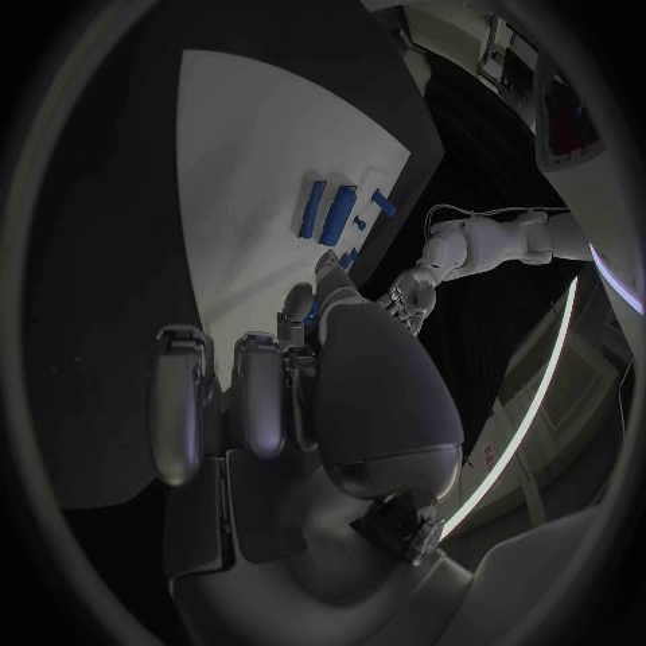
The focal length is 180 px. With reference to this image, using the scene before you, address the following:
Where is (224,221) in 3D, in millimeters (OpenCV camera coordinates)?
(-70, -61, 118)

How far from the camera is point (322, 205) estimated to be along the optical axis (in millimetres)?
195

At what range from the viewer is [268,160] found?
11.3 cm

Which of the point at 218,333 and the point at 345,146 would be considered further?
the point at 218,333

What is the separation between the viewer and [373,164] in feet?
0.696

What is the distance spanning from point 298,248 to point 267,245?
5.2 cm

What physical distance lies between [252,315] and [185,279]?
10.5cm

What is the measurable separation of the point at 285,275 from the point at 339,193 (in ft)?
0.351

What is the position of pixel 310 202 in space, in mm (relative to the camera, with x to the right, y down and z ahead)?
(-7, -97, 168)

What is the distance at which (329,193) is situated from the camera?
0.189 metres

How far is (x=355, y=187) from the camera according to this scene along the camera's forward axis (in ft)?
0.631

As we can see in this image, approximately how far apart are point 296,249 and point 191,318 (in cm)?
13.6

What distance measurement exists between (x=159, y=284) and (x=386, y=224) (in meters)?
0.503

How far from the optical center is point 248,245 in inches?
6.06

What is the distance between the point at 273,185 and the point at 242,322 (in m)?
0.137

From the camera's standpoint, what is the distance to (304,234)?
0.191 m

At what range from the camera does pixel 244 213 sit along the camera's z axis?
0.128 meters

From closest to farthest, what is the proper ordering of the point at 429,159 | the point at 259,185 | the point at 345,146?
the point at 259,185 < the point at 345,146 < the point at 429,159

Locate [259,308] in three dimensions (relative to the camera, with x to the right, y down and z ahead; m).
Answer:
(-0.076, -0.014, 0.229)

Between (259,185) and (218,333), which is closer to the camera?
(259,185)

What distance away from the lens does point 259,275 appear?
7.58 inches

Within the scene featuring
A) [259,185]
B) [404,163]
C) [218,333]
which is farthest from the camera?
[404,163]

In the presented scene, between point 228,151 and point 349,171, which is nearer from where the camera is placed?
point 228,151
